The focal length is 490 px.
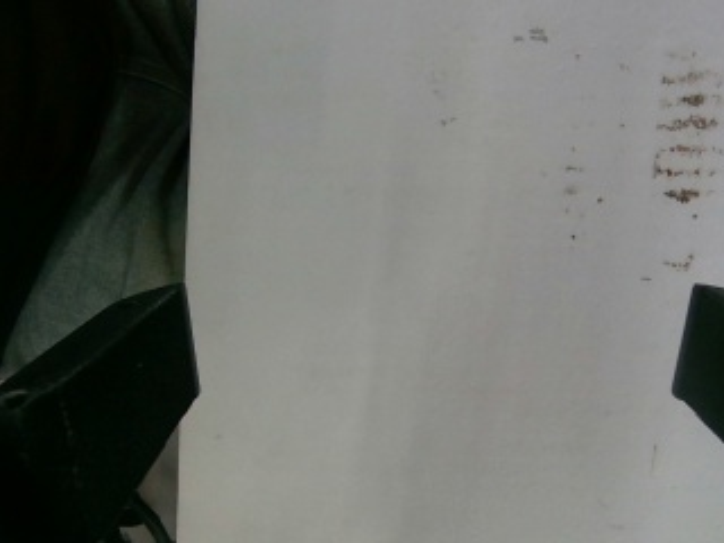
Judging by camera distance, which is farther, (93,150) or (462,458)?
(93,150)

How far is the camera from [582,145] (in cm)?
22.6

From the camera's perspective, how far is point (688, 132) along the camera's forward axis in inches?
8.79

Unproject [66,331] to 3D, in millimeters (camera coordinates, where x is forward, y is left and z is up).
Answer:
(338, 197, -40)

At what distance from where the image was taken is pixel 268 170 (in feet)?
0.77

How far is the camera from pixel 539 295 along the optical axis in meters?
0.23

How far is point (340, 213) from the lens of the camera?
0.23m

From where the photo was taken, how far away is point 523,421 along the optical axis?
235mm

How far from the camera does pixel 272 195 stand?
23.5 centimetres

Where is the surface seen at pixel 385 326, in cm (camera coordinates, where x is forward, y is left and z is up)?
(23.6, -1.2, -2.7)

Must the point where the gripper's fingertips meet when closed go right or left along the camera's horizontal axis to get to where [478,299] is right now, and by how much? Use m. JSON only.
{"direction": "right", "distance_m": 0.041}

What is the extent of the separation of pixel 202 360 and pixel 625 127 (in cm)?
23.0

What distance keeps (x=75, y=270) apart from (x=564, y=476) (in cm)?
31.8

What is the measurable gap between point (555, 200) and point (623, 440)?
122mm

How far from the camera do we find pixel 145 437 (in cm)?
7.9

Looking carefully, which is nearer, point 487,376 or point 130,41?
point 487,376

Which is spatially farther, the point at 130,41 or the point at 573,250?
the point at 130,41

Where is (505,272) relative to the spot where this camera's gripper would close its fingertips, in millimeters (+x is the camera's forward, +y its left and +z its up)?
(120, -54, 6)

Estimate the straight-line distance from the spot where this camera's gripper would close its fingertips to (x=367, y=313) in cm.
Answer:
12.6

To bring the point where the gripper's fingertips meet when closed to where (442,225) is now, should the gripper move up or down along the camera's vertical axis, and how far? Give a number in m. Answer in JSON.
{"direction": "up", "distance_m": 0.028}

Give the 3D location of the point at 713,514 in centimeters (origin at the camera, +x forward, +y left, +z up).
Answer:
(23.3, -17.5, -12.1)

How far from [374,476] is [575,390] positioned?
0.11m

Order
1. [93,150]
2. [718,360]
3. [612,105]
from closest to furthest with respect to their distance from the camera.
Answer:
[718,360] < [612,105] < [93,150]

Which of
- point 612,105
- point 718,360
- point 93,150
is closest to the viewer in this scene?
point 718,360

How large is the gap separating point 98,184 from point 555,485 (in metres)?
0.33

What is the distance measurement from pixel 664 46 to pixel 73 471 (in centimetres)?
27.2

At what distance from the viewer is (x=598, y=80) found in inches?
8.83
